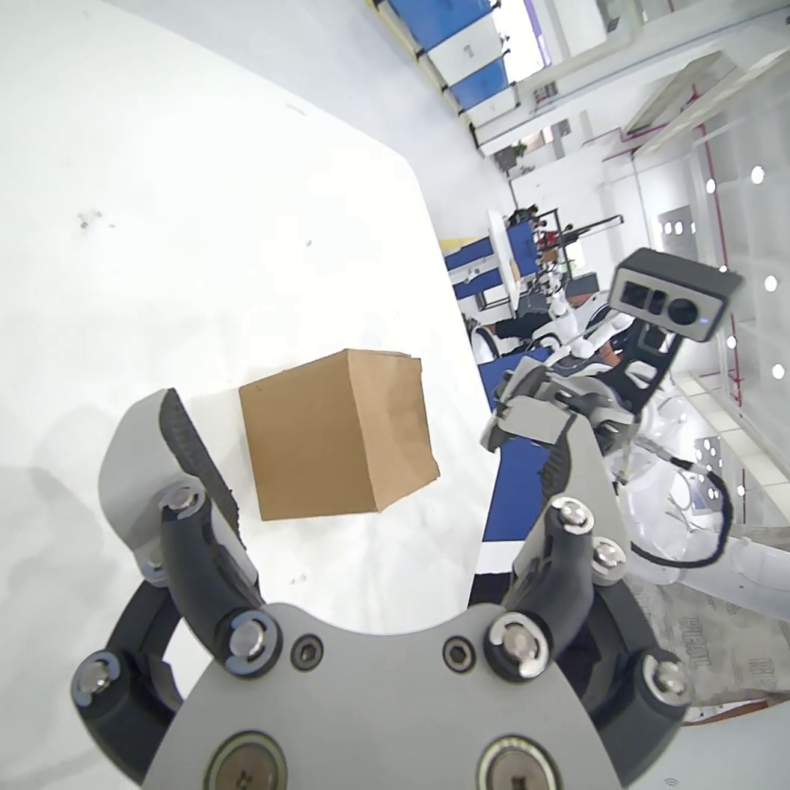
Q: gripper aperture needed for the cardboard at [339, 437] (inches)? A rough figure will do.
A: 4
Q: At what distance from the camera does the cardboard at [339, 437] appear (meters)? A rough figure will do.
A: 0.18
